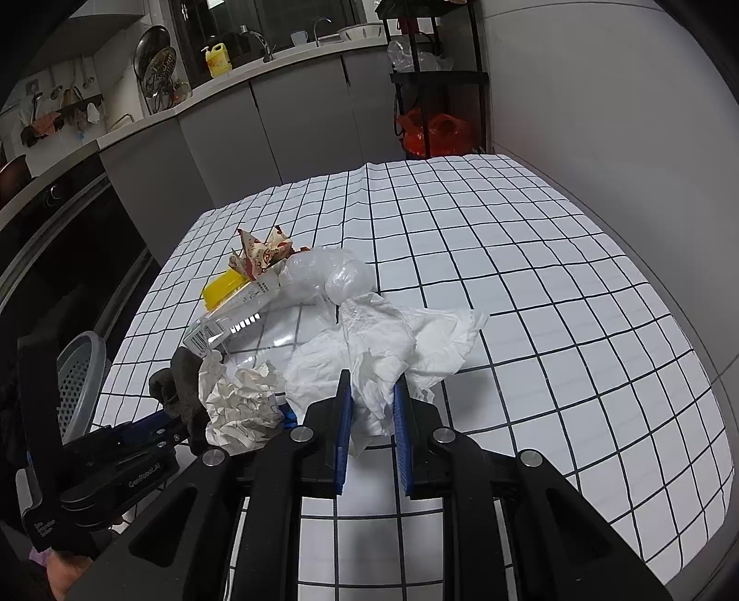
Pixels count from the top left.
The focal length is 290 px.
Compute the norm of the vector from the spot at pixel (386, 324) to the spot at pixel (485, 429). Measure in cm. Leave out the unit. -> 10
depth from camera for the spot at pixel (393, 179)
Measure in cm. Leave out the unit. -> 44
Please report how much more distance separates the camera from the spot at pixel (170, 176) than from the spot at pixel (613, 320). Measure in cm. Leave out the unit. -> 58
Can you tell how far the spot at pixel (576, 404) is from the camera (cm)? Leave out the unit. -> 16
